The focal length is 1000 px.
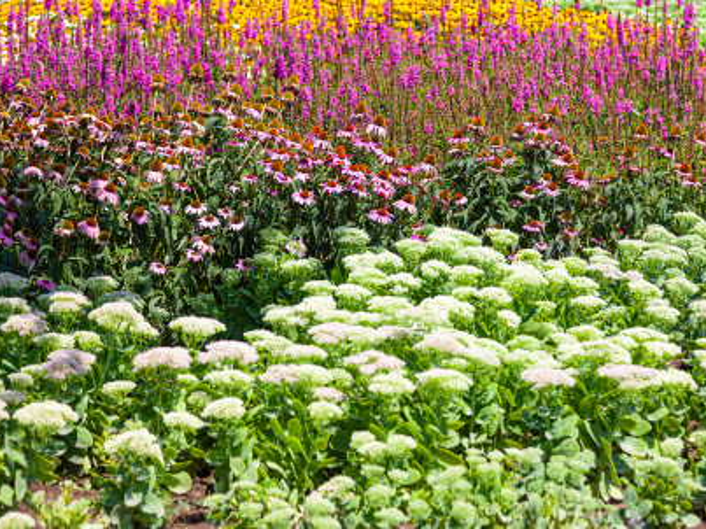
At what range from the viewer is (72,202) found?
18.1 ft

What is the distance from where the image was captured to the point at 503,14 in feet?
41.1

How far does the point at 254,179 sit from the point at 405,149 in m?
1.79

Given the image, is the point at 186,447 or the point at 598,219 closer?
the point at 186,447

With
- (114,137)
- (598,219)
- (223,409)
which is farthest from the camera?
(598,219)

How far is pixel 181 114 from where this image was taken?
628 centimetres

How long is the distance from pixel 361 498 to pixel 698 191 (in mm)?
4597

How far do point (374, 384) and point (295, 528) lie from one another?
0.63 metres

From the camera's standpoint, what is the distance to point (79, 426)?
4174mm

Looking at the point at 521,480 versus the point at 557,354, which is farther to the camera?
the point at 557,354

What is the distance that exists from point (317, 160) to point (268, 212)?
467 mm

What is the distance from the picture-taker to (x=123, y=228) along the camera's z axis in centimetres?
565

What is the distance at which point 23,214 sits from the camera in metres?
5.51

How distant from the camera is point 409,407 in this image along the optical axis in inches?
164

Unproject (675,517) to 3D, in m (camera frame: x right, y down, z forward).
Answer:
(1.21, 0.95, 3.71)

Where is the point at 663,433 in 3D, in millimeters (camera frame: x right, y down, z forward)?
(1347, 734, 4308)

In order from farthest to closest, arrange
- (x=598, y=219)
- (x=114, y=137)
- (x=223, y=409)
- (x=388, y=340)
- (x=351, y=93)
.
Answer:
(x=351, y=93) → (x=598, y=219) → (x=114, y=137) → (x=388, y=340) → (x=223, y=409)

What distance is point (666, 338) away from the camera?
15.1ft

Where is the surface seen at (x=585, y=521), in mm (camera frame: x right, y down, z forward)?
(831, 916, 3548)

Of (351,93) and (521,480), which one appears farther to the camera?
(351,93)

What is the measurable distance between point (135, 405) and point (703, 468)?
7.64 feet

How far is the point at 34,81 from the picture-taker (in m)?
8.31

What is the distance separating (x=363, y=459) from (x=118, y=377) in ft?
4.41
